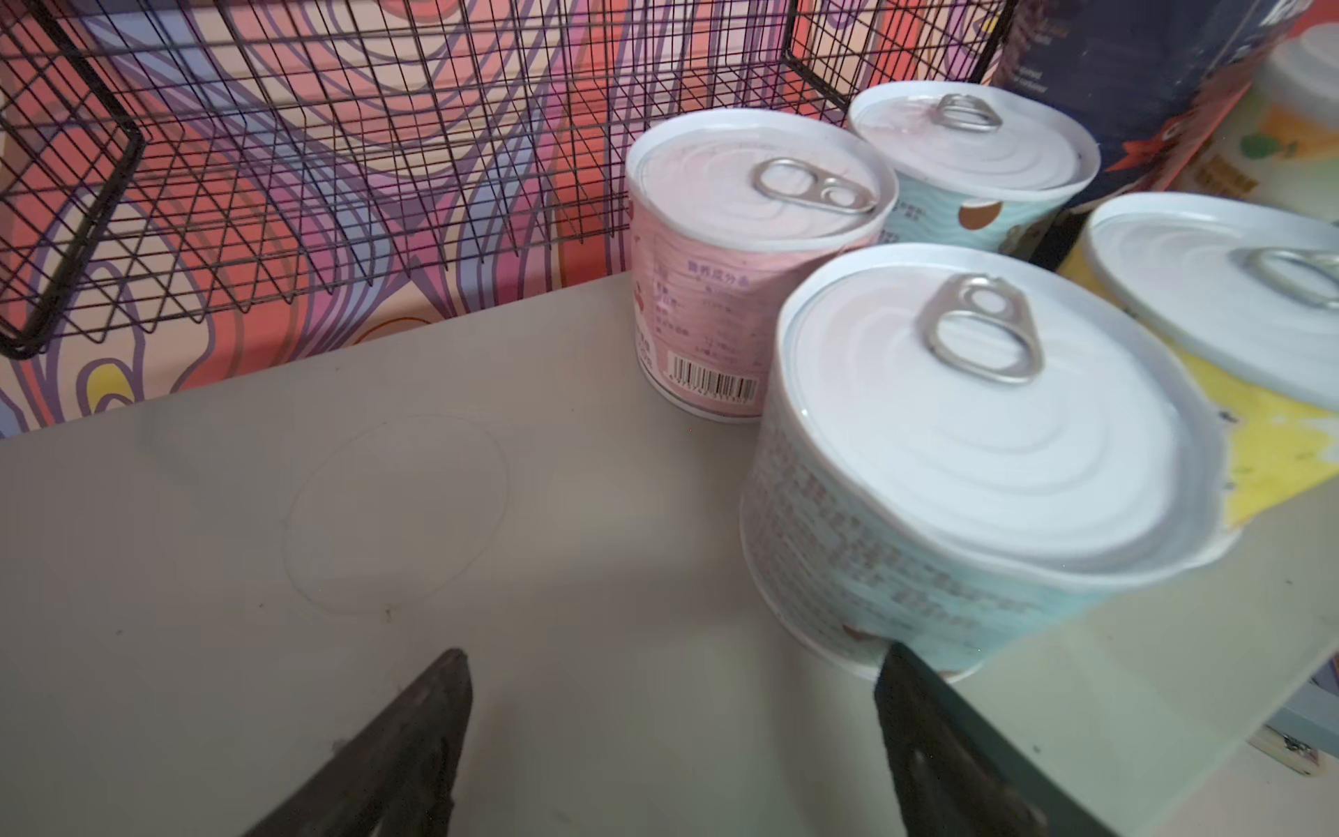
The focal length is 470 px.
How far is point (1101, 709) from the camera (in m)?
0.108
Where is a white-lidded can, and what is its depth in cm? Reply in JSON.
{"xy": [760, 190], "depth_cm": 12.6}
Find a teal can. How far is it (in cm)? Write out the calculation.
Location: (987, 155)
Opposite edges: (884, 158), (1090, 181)
Apparent span = √((1090 - 884)² + (181 - 158)²) = 207 px
True span ≈ 6.0 cm
Depth = focal length · true span / apparent span = 470 · 6.0 / 207 = 13.6 cm
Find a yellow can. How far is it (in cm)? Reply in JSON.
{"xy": [1220, 271], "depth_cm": 11.0}
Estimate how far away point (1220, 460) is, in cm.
7.5
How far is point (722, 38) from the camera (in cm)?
33.7
